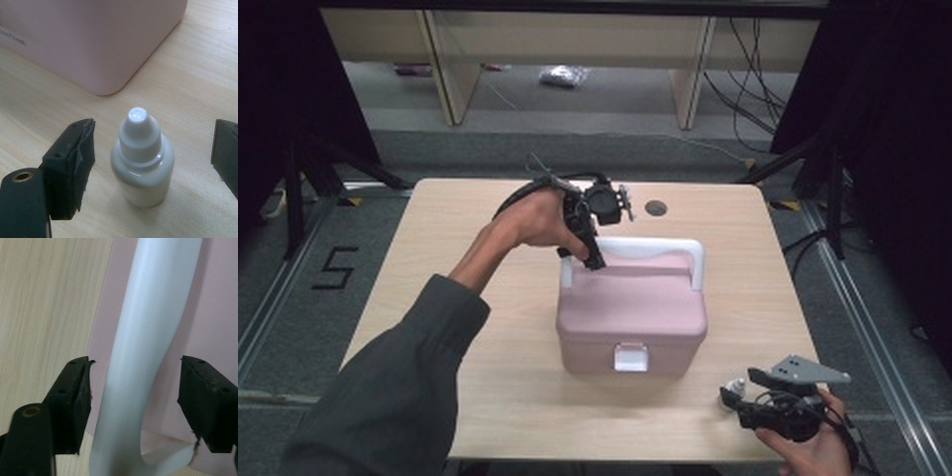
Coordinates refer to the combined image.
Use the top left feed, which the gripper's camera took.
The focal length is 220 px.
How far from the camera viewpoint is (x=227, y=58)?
188mm

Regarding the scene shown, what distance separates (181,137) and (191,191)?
0.039 m

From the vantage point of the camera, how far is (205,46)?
200mm

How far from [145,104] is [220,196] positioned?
87mm

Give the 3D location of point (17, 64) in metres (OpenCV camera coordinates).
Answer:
(-0.102, -0.056, 0.224)

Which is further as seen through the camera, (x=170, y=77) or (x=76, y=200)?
(x=170, y=77)

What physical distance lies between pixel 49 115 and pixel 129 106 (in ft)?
0.223

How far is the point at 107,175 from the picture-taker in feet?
0.495

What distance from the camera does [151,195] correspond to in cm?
11.2

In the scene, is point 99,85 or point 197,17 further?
point 197,17

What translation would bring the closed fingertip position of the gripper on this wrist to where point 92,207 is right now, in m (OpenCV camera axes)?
(-0.033, 0.051, 0.030)

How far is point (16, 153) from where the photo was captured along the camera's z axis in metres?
0.171

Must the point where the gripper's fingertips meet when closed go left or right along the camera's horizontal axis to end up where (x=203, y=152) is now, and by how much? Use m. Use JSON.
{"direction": "right", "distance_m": 0.044}

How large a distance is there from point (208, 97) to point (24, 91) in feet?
0.535

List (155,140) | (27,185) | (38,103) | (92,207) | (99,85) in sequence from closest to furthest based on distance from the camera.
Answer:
(27,185)
(155,140)
(92,207)
(99,85)
(38,103)

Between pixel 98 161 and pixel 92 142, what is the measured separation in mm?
70

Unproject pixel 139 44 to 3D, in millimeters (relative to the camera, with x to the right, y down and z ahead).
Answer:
(16, -60, 171)

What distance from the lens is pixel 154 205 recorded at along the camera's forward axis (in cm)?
13.3

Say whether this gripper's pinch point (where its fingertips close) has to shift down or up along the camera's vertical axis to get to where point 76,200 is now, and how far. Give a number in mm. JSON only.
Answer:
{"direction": "down", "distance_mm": 21}

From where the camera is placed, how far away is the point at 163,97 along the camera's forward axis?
177 mm

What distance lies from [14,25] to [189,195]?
7.13 inches

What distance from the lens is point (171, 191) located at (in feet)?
0.455

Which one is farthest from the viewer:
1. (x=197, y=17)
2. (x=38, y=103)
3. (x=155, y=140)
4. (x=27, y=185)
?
(x=197, y=17)

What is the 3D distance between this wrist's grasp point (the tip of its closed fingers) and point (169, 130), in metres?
0.054

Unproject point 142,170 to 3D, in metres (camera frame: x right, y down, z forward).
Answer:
(0.010, 0.022, 0.095)

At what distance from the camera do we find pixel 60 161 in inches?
2.65

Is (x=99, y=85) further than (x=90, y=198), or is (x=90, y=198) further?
(x=99, y=85)
